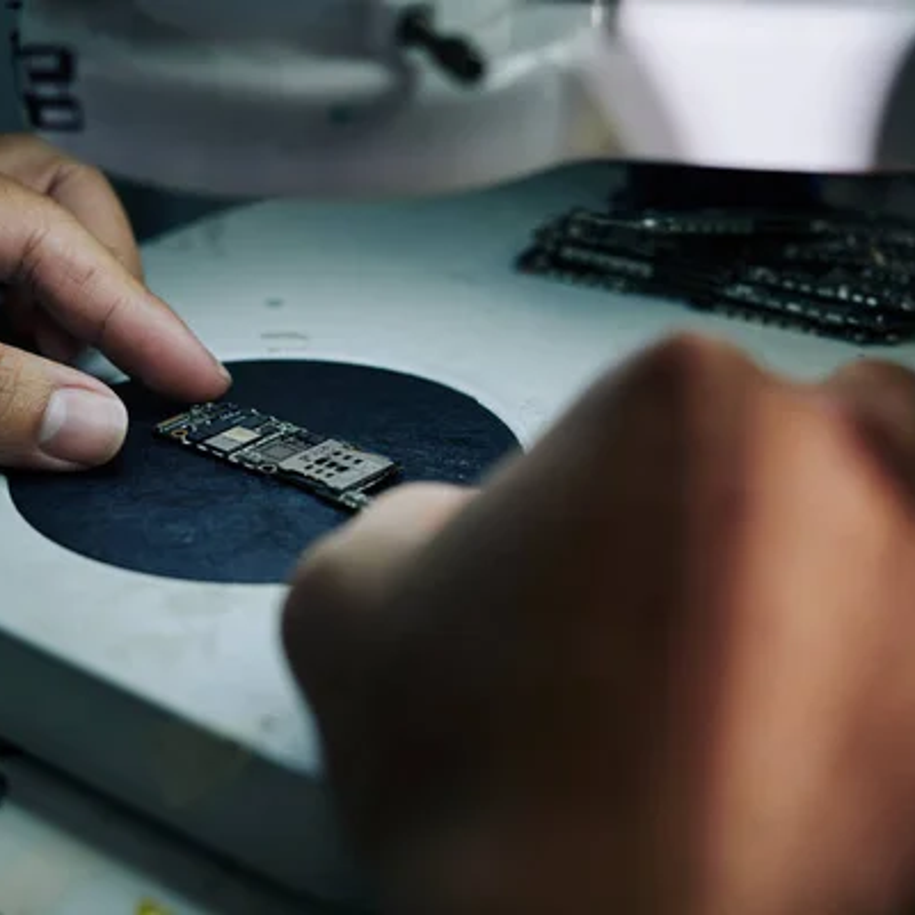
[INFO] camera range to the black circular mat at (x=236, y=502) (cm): 36.0
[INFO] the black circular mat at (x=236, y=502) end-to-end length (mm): 87
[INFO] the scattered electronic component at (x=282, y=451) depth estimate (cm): 37.3
